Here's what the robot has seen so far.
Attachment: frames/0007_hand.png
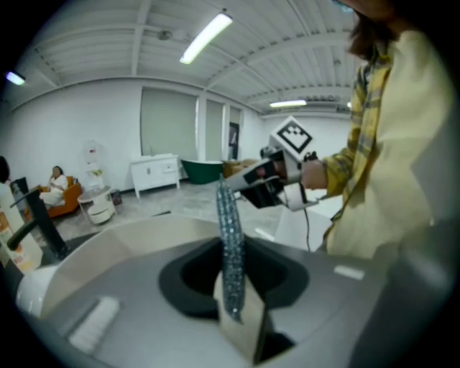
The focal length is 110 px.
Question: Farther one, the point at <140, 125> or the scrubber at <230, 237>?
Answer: point at <140, 125>

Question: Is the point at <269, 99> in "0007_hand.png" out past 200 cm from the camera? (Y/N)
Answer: Y

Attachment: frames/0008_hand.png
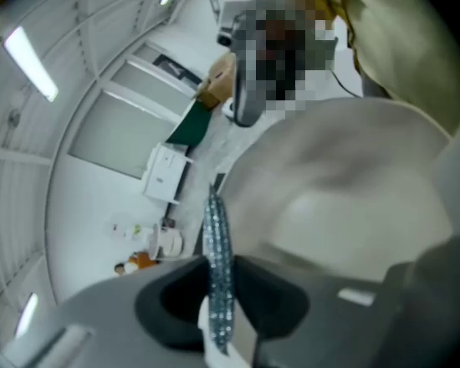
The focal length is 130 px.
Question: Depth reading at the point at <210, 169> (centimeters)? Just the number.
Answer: 200

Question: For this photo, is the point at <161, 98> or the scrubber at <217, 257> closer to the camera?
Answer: scrubber at <217, 257>

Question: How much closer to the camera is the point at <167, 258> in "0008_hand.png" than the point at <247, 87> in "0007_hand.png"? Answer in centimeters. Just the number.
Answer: 61

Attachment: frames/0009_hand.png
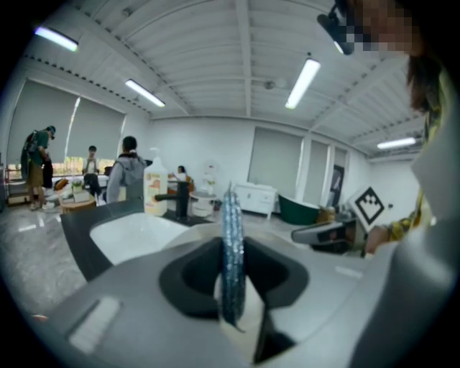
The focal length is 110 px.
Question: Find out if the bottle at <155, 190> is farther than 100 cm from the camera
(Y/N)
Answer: N

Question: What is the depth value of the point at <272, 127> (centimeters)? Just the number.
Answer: 297

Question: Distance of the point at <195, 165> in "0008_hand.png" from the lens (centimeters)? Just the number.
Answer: 246

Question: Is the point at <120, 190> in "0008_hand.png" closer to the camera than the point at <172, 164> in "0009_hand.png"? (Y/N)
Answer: Y

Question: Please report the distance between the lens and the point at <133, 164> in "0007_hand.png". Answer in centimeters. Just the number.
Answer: 167

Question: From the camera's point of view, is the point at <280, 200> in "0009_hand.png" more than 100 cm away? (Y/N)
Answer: Y

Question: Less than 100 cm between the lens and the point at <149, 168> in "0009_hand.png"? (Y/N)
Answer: Y

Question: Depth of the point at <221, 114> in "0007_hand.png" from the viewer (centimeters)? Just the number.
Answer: 331

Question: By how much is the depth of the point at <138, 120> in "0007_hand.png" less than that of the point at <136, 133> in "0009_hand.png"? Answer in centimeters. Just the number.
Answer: 119

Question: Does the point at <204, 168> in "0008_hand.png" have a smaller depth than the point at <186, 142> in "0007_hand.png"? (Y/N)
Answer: Y

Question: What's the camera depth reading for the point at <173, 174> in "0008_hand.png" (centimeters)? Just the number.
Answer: 235

